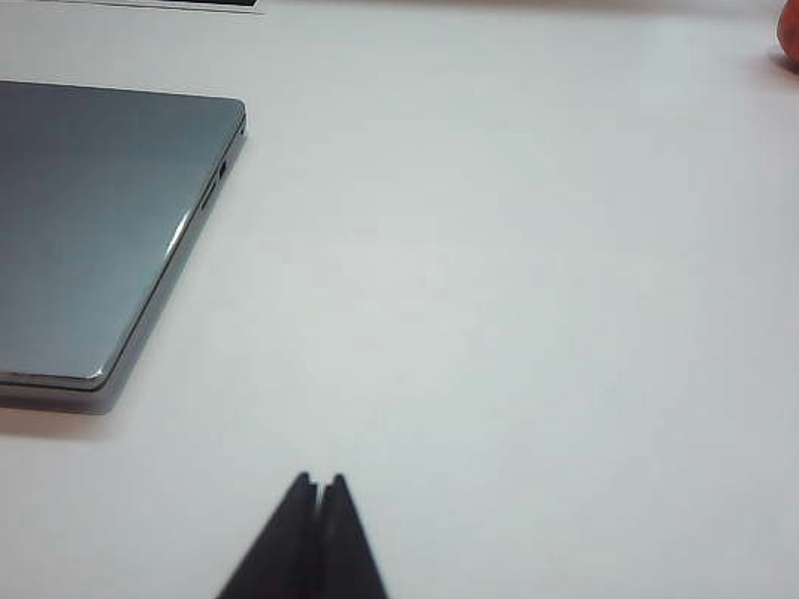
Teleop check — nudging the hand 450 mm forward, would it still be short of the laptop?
No
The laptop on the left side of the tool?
Yes
